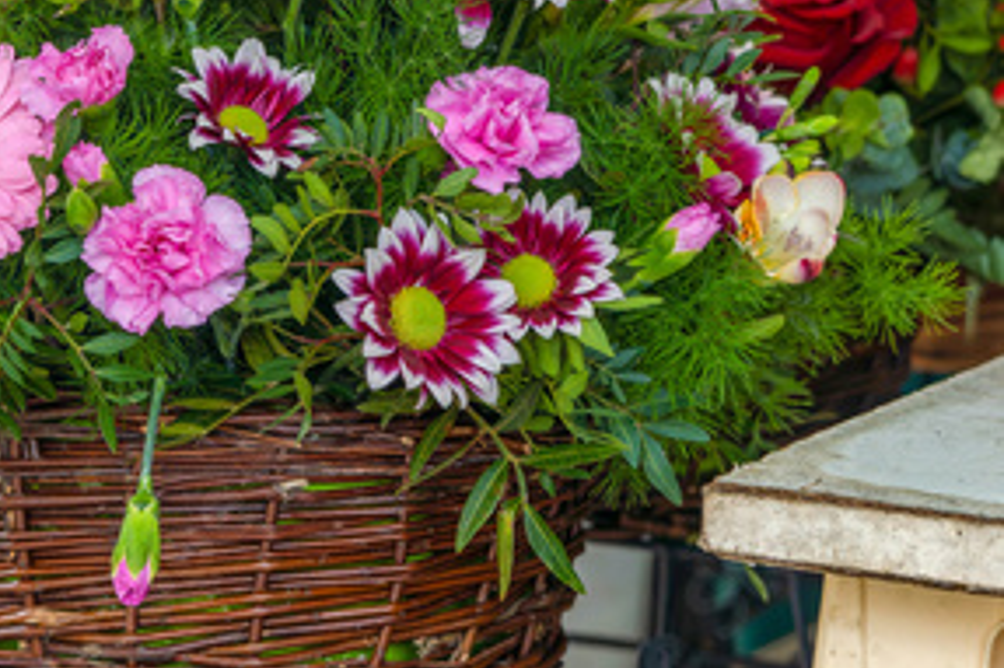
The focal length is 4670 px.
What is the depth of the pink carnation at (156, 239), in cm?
147.8
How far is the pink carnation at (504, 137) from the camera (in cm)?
148.9
